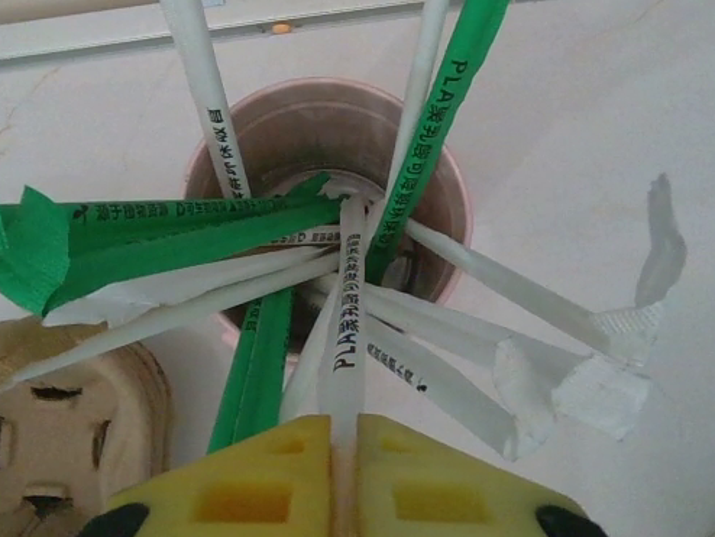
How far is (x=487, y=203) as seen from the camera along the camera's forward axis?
0.304 meters

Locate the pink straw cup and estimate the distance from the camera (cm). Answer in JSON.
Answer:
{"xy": [447, 200], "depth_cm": 19.5}

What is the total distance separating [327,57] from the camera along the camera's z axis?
1.008ft

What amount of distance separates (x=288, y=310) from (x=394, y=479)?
10.6cm

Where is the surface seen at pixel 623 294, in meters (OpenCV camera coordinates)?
(0.138, 0.013, 0.302)

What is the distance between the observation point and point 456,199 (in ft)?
0.620

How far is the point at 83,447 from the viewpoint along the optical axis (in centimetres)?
24.5

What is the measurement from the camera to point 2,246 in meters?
0.084

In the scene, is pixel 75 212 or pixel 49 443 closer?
pixel 75 212

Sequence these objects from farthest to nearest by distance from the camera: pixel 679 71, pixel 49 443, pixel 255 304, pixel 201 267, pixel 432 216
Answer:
pixel 679 71 → pixel 49 443 → pixel 432 216 → pixel 255 304 → pixel 201 267

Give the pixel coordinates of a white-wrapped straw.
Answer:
(348,327)

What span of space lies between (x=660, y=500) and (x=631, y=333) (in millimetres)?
240

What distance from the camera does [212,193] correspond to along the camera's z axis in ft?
0.634

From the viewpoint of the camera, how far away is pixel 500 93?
0.310 meters

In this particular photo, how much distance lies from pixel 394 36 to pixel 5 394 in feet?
0.859

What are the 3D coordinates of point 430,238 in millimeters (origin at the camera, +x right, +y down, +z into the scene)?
(23, -10, 184)

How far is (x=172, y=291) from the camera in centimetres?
13.2

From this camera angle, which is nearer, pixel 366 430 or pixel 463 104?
pixel 366 430
